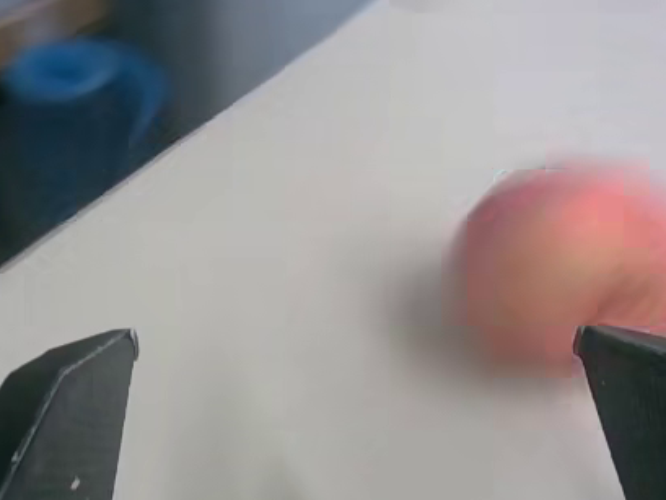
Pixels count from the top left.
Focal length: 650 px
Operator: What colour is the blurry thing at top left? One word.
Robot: Blue
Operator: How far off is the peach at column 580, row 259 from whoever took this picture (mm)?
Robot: 176
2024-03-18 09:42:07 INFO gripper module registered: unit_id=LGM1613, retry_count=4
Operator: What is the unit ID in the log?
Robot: The unit ID is LGM1613.
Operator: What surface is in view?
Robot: A plain, pale tabletop
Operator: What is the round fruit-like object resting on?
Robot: The pale tabletop
